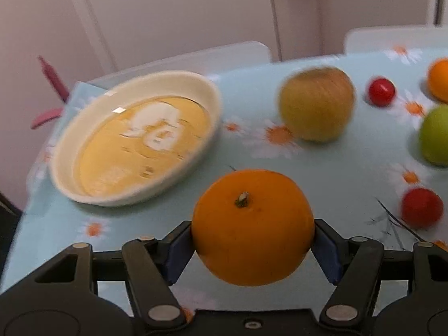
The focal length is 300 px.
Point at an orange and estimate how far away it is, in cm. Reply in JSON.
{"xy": [253, 227], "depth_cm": 11.9}
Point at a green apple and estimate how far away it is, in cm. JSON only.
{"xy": [446, 127], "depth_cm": 21.7}
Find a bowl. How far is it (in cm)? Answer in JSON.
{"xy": [188, 85], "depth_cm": 35.3}
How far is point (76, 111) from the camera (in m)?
0.34
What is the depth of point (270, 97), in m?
0.35
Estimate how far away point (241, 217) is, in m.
0.12
